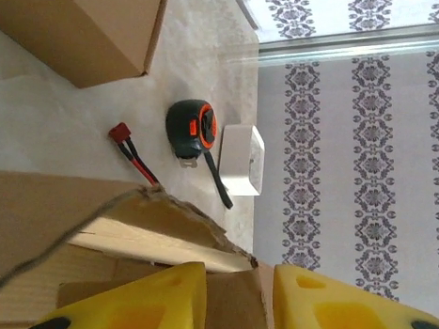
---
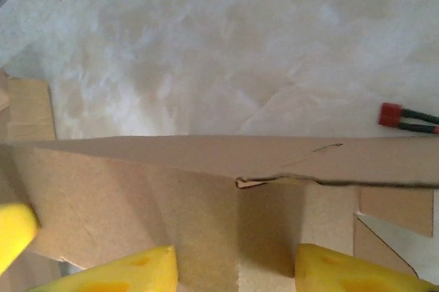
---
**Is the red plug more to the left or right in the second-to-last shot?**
left

